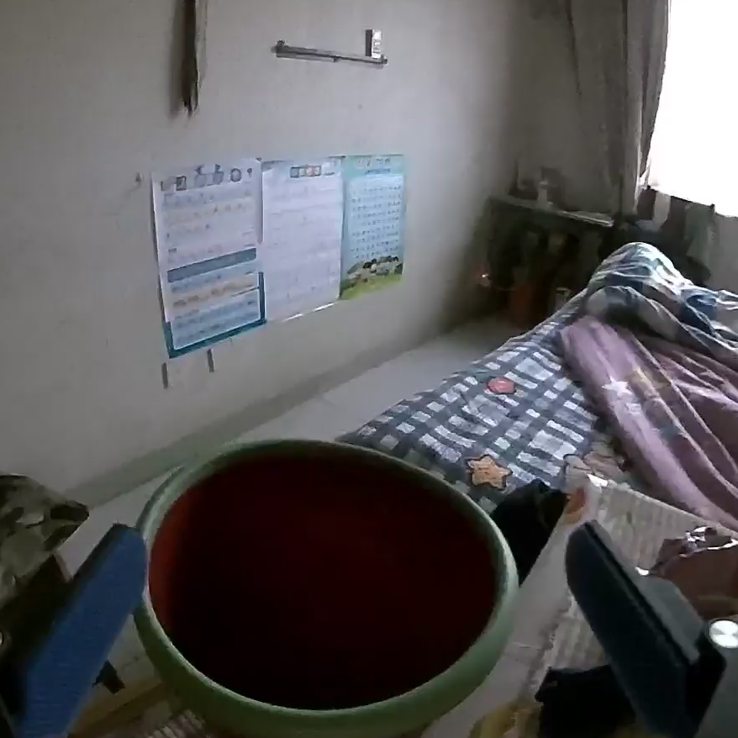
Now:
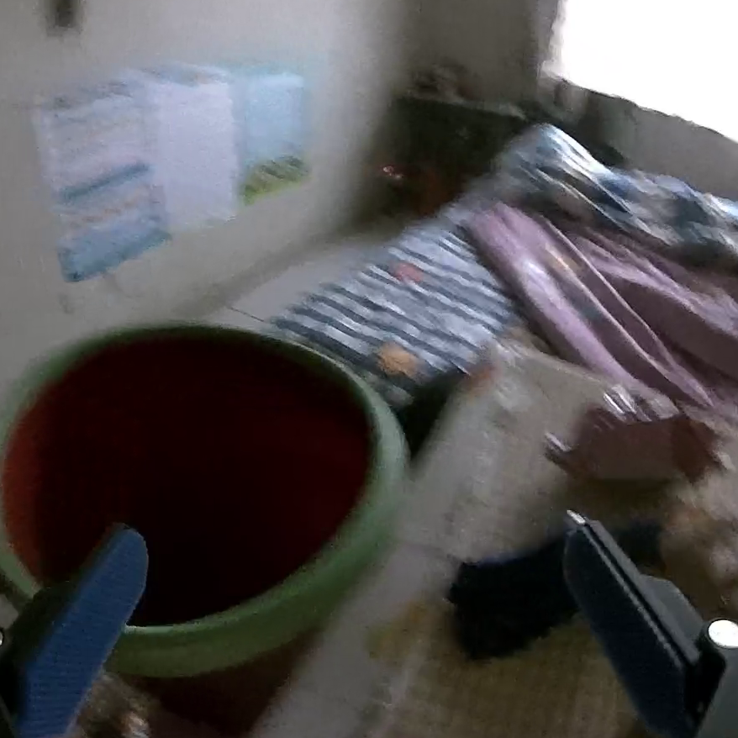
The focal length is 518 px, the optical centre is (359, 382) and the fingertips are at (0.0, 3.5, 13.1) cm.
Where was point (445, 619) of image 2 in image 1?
[533, 716]
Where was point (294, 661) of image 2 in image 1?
out of view
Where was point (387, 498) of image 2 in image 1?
[500, 622]
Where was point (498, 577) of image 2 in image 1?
[577, 679]
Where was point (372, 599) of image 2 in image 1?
[479, 703]
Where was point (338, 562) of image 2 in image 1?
[453, 673]
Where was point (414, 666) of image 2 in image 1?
out of view
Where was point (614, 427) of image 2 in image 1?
[686, 555]
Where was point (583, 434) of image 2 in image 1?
[659, 561]
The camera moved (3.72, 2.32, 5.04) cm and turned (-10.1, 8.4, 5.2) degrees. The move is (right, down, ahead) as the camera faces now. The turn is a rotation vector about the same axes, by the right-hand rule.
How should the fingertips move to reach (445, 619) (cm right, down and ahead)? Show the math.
Same point in image 1: (533, 716)
Lens distortion: too large to triangulate
Estimated depth: about 24.5 cm
Right of the camera: about 4.4 cm
Down from the camera: about 12.3 cm
Offset = (right, down, depth) - fingertips = (4.4, 12.3, 24.5) - (0.0, 3.5, 13.1) = (4.4, 8.8, 11.4) cm
Between the fingers? no
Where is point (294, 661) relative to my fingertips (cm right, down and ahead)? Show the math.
Same point in image 1: out of view, so can't triangulate
Estimated depth: about 22.5 cm
Right of the camera: about -3.2 cm
Down from the camera: about 13.7 cm
Offset = (right, down, depth) - fingertips = (-3.2, 13.7, 22.5) - (0.0, 3.5, 13.1) = (-3.2, 10.2, 9.4) cm
Between the fingers? no
